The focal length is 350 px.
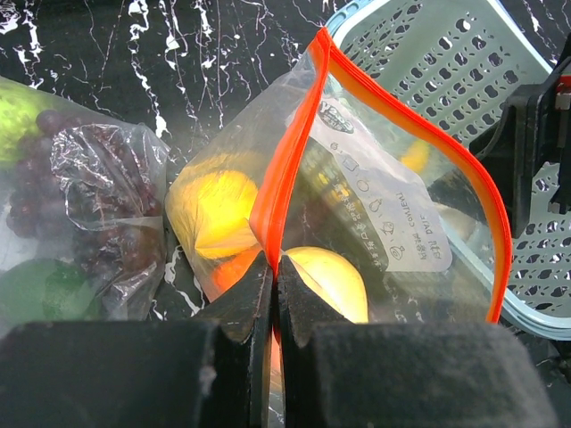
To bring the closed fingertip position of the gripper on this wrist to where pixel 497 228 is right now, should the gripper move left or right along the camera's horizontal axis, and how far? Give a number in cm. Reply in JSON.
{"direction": "right", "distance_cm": 10.7}

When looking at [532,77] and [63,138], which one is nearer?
[63,138]

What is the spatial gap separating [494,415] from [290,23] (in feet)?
1.654

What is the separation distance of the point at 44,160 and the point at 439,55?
369mm

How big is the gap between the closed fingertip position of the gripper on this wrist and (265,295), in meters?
0.052

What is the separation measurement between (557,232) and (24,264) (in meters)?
0.469

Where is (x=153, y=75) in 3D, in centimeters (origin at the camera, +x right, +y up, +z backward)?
(-14.5, 16.2, -39.9)

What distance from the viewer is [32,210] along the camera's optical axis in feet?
0.870

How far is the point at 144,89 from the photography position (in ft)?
1.289

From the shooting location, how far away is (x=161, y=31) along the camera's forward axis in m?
0.413

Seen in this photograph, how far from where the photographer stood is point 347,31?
254 millimetres

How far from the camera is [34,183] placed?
26.7 cm

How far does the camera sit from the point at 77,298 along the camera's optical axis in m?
0.271

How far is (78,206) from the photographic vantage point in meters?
0.270

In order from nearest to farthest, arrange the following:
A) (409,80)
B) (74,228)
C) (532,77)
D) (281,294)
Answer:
(281,294) → (74,228) → (532,77) → (409,80)

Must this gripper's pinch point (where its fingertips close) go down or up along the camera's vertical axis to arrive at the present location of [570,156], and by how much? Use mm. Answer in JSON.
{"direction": "up", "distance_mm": 55}

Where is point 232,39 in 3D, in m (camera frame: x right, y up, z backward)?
(-0.058, 0.219, -0.431)

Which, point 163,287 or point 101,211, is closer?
point 101,211

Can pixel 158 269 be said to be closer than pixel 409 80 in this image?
Yes

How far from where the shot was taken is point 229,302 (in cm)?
9.0

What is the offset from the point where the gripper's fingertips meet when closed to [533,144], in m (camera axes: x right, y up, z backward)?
(0.147, 0.060, -0.047)

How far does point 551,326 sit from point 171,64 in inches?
17.15

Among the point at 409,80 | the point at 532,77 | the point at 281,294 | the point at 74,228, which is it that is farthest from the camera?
the point at 409,80

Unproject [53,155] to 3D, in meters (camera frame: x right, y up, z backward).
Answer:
(-0.176, 0.048, -0.271)

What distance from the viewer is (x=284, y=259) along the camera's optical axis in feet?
0.434

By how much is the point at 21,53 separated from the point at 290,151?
1.337ft

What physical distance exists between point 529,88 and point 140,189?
0.286 metres
